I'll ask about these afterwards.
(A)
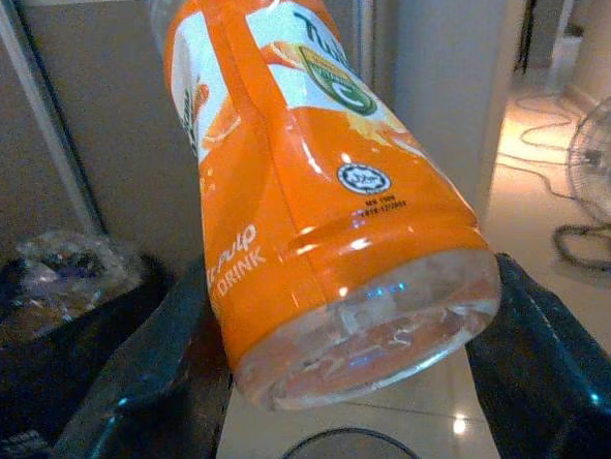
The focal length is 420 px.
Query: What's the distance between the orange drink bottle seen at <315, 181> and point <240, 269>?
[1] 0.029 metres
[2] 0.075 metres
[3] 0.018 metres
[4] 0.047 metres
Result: [3]
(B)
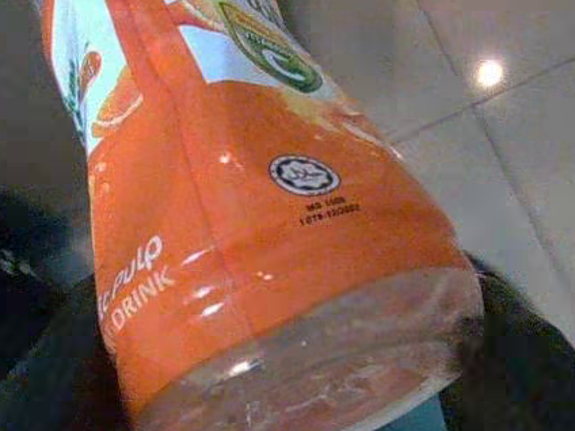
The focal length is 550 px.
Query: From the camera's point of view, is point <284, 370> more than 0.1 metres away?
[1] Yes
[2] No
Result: [2]
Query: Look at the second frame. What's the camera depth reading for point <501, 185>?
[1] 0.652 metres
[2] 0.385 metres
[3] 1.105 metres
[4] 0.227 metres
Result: [1]
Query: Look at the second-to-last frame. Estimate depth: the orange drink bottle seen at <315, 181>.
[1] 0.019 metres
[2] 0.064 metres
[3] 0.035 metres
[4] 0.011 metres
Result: [2]
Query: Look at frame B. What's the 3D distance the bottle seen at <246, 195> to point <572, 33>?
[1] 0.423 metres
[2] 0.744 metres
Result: [2]
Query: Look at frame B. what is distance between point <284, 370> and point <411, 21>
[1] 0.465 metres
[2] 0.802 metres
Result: [2]
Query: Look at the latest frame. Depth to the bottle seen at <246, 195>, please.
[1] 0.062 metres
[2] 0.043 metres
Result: [1]
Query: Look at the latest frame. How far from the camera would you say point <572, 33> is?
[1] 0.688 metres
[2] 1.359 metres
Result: [1]
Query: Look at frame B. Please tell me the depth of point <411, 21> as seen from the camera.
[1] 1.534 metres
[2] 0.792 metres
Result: [2]
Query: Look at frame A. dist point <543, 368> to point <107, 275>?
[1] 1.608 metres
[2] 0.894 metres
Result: [2]
